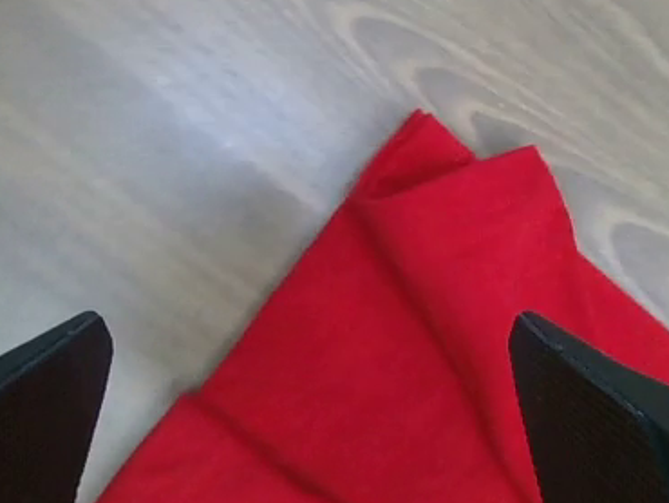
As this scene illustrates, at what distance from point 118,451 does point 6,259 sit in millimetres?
71

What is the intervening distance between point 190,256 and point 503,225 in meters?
0.104

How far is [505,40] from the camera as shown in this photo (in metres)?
0.235

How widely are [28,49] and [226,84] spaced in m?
0.062

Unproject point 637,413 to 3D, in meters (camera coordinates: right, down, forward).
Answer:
(0.039, 0.021, 0.091)

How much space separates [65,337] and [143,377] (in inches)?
4.02

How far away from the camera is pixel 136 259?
0.739ft

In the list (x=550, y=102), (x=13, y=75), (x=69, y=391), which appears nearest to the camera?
(x=69, y=391)

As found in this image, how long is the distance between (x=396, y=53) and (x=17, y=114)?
0.399 feet

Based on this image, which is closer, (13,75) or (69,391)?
(69,391)

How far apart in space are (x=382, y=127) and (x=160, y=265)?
8.5 centimetres

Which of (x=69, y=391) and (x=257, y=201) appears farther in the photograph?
(x=257, y=201)

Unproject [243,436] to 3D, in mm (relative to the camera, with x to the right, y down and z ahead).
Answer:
(-30, 60, 231)

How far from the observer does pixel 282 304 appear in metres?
0.231

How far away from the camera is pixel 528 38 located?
0.236 m

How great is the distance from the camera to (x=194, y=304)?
22.8 cm

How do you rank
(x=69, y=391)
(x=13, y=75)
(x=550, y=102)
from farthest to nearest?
1. (x=550, y=102)
2. (x=13, y=75)
3. (x=69, y=391)

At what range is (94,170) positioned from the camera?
222 mm

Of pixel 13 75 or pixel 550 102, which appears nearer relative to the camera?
pixel 13 75

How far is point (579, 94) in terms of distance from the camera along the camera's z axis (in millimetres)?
239

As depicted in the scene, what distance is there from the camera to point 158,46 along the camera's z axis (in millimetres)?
222

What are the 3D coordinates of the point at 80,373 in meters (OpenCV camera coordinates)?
(-0.048, 0.023, 0.135)

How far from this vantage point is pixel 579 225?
242 mm
